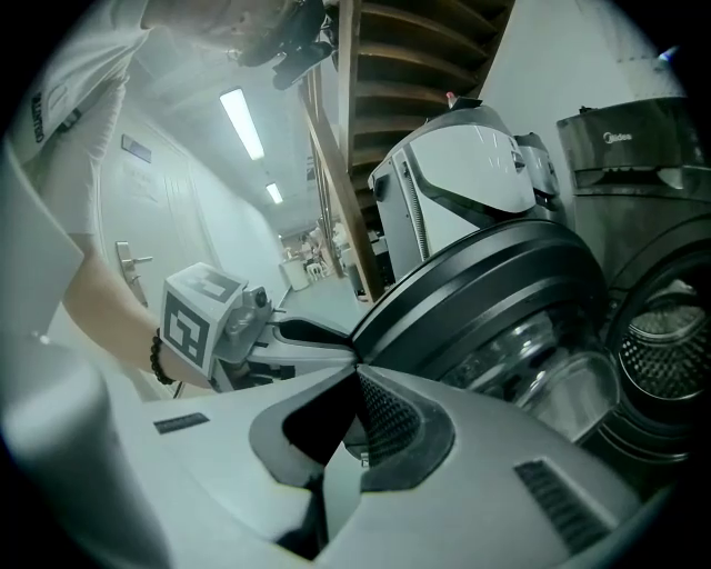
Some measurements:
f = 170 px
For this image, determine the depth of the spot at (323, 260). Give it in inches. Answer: 146.9 inches
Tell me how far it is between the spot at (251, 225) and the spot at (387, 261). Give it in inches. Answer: 89.3 inches
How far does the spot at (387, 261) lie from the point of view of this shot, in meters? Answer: 1.767 meters
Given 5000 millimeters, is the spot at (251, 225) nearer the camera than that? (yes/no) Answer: yes
